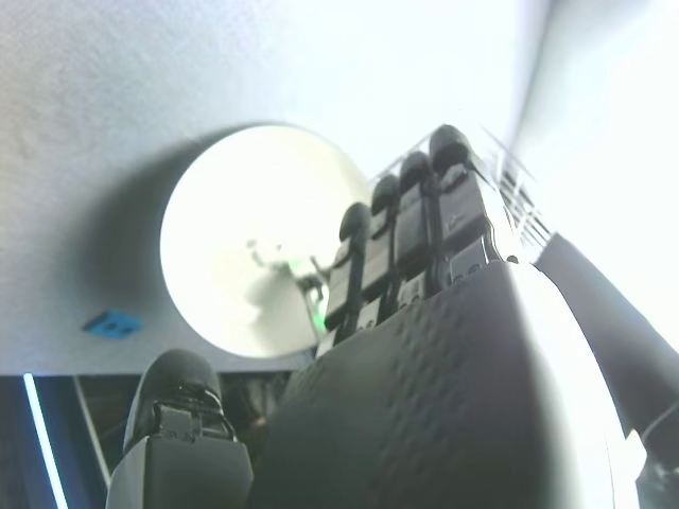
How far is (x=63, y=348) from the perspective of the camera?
1.041ft

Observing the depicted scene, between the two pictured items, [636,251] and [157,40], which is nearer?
[157,40]

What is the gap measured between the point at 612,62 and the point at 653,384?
19.21 inches

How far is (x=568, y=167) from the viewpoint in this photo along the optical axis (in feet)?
1.561

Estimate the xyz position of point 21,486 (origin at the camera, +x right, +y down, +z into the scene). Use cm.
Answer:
(-43.6, 27.6, 42.8)

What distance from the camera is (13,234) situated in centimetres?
20.7

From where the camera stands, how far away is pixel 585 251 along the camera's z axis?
22.10 inches

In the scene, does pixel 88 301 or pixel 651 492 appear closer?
pixel 88 301

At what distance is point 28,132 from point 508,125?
49.2 cm

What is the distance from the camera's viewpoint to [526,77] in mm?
408

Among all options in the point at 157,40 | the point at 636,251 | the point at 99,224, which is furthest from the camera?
the point at 636,251

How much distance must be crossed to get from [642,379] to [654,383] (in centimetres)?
1.6

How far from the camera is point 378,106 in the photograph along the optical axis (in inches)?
11.82

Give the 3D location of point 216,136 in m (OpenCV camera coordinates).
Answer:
(-0.098, -0.091, 0.235)

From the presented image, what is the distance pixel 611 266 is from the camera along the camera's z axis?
1.729 feet

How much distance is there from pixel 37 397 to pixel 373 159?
0.613m

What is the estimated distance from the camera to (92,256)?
0.838ft

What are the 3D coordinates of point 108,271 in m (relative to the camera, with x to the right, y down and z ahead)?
(-0.202, 0.001, 0.276)

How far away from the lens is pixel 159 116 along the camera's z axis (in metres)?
0.203

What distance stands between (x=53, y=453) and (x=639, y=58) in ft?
2.786

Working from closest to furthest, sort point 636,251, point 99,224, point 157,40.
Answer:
point 157,40 < point 99,224 < point 636,251

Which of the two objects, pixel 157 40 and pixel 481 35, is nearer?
pixel 157 40

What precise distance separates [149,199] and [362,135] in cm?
18.2
